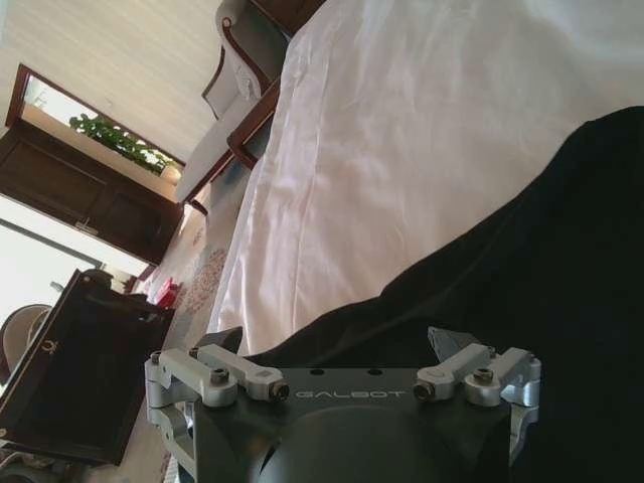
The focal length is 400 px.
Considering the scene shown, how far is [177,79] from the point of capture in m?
3.65

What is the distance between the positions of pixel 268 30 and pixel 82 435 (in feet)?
10.30

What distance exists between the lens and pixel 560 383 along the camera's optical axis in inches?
9.18

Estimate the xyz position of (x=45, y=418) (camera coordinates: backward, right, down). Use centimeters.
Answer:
(-247.0, -172.1, 109.9)

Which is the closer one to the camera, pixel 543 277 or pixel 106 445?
pixel 543 277

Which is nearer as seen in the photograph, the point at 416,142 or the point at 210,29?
the point at 416,142

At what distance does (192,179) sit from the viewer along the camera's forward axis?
371.8 cm

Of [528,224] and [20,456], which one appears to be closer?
[528,224]

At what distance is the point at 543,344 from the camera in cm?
25.2

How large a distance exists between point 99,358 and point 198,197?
7.009 feet

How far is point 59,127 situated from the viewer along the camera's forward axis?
4.45m

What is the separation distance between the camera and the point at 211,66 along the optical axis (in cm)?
352.6

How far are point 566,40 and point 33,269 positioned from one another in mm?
5178

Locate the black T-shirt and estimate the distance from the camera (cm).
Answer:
[543, 261], 27.7 cm

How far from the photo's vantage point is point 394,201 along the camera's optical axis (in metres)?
0.48

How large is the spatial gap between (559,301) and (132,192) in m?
5.13

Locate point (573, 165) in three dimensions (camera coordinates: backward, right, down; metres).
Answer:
(-0.285, 0.186, -0.058)

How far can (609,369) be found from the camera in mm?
218
